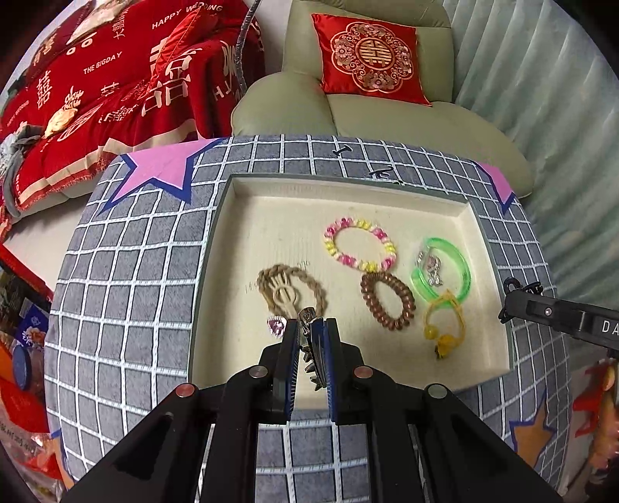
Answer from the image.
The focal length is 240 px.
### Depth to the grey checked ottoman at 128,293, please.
19.1 centimeters

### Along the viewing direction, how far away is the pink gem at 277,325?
18.6 centimeters

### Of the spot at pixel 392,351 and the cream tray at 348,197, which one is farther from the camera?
the cream tray at 348,197

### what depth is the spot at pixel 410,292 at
19.4 centimeters

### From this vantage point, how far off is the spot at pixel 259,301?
20.2 centimeters

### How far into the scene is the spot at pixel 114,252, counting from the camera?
20.8 centimeters

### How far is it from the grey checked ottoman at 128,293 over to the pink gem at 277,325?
16.3 centimeters

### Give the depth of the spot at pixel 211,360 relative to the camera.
17.2 centimeters

